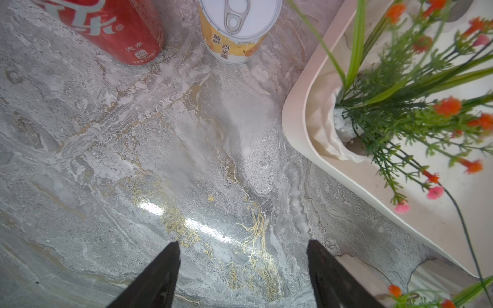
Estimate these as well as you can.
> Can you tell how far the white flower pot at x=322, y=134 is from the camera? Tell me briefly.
Approximately 16.7 centimeters.
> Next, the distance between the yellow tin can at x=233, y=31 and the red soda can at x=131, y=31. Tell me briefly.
Straight line: 8.1 centimeters.
